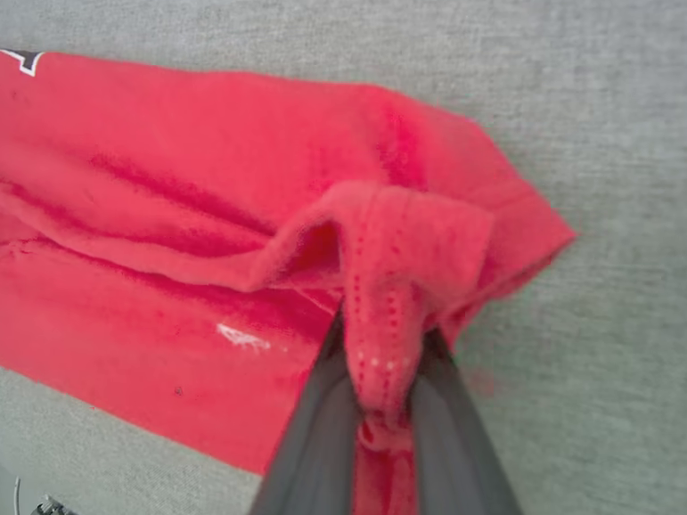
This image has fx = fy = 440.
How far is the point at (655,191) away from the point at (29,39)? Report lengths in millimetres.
278 millimeters

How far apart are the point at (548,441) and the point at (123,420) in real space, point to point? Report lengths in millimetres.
168 millimeters

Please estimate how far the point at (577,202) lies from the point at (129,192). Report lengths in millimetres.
157 millimeters

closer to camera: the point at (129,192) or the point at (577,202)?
the point at (577,202)

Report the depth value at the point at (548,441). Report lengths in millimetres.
111 millimeters

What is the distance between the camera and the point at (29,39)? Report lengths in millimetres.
224 millimeters

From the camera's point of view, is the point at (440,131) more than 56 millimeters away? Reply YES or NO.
YES

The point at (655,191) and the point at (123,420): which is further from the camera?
the point at (123,420)

